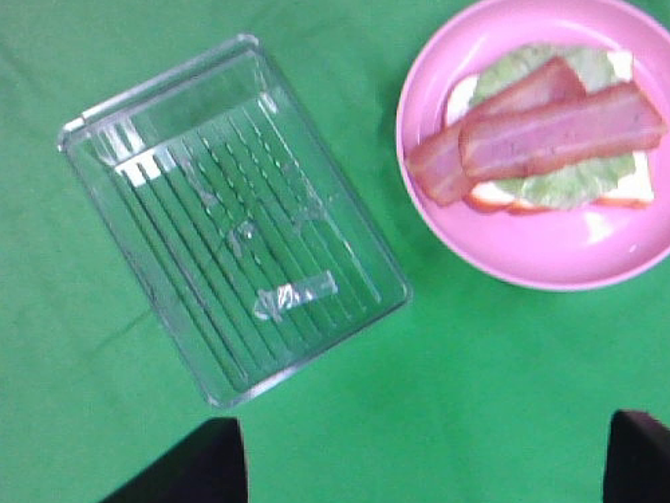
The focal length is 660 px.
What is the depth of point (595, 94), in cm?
43.1
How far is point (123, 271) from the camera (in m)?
0.429
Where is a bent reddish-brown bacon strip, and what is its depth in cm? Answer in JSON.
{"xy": [615, 121], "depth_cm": 43.2}
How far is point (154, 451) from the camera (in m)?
0.415
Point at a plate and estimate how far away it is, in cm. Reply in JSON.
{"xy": [591, 246], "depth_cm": 44.6}
